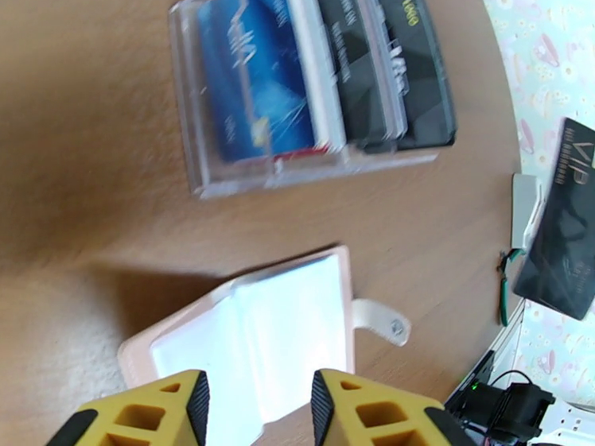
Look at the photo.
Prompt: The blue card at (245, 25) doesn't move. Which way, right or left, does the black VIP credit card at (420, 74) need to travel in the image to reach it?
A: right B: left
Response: B

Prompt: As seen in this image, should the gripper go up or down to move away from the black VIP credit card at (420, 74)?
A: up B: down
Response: B

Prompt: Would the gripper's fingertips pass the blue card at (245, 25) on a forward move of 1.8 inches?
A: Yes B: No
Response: B

